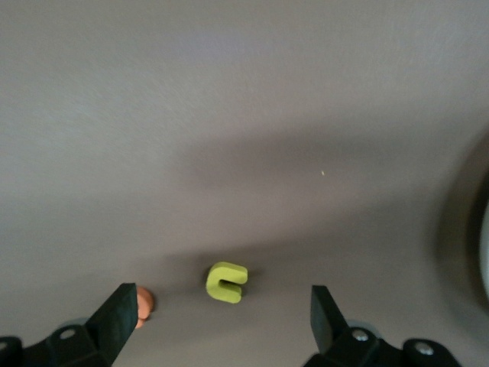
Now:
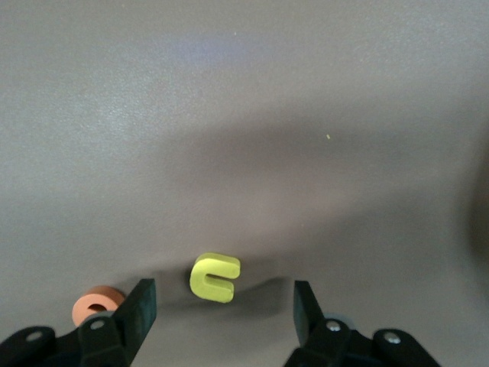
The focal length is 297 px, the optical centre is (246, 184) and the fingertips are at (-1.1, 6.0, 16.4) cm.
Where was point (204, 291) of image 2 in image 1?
[217, 293]
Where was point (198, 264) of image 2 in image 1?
[213, 271]
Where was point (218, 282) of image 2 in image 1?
[229, 286]
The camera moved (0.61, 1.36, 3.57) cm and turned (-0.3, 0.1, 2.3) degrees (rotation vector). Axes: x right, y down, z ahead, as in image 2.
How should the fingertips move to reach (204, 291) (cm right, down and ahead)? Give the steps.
In image 1: (217, 293)
Lens distortion: small
With the camera's turn undone = (217, 293) rotated by (0.3, -0.1, -2.3) degrees = (221, 292)
Disparity in x = 221 - 204 = 17 px
Pixels from centre = 221 - 246 = -25 px
Depth = (focal length * move right - pixels from centre * move ahead) / disparity = (297 * 0.61 - (-25) * 3.57) / 17 = (181.17 - (-89.25)) / 17 = 270.42 / 17 = 15.9 cm
Right of the camera = (x - centre x) * depth / focal length = (204 - 246) * 15.9 / 297 = -2.2 cm
Down from the camera = (y - centre y) * depth / focal length = (291 - 184) * 15.9 / 297 = 5.7 cm
Offset = (right, down, depth) - fingertips = (-2.2, 5.7, 15.9) - (-1.1, 6.0, 16.4) = (-1.1, -0.3, -0.5) cm
Is that point where the fingertips would close? yes
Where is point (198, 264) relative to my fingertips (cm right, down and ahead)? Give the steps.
In image 1: (213, 271)
Lens distortion: small
With the camera's turn undone = (213, 271) rotated by (0.3, -0.1, -2.3) degrees = (216, 271)
Disparity in x = 216 - 198 = 18 px
Pixels from centre = 216 - 246 = -30 px
Depth = (focal length * move right - pixels from centre * move ahead) / disparity = (297 * 0.61 - (-30) * 3.57) / 18 = (181.17 - (-107.1)) / 18 = 288.27 / 18 = 16.0 cm
Right of the camera = (x - centre x) * depth / focal length = (198 - 246) * 16.0 / 297 = -2.6 cm
Down from the camera = (y - centre y) * depth / focal length = (264 - 184) * 16.0 / 297 = 4.3 cm
Offset = (right, down, depth) - fingertips = (-2.6, 4.3, 16.0) - (-1.1, 6.0, 16.4) = (-1.5, -1.7, -0.4) cm
Is that point where the fingertips would close? maybe
